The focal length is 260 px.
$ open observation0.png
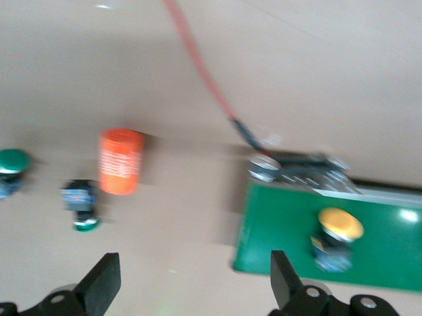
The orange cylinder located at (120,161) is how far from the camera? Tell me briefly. That's 0.323 m.
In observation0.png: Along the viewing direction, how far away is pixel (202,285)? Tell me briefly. I'd say 0.488 m.
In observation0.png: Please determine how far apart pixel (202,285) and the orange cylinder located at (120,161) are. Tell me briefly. Estimated: 0.306 m.
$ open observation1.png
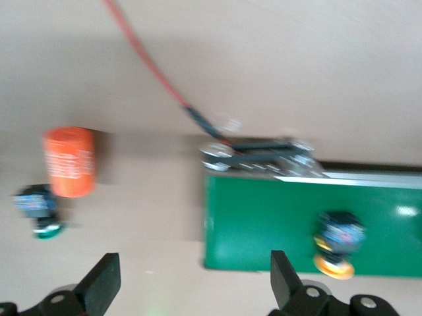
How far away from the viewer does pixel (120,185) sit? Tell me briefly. Depth: 0.367 m.
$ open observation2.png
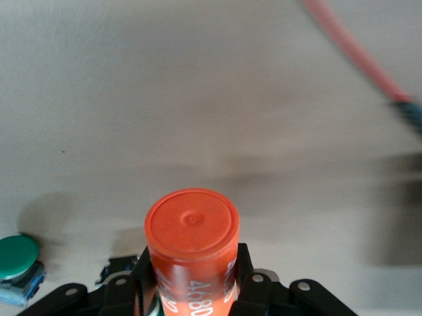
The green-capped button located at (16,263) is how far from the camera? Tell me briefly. About 0.220 m.
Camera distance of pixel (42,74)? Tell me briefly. 0.149 m.
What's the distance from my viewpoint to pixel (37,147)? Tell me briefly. Looks like 0.178 m.
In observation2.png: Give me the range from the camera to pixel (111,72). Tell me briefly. 0.144 m, roughly.
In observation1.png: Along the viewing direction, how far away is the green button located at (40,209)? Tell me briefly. I'd say 0.355 m.
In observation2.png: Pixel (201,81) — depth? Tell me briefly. About 0.142 m.
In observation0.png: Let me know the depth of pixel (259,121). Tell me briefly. That's 0.335 m.
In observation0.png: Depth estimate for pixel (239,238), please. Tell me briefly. Depth: 0.346 m.
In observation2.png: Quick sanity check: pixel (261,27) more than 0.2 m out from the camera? No
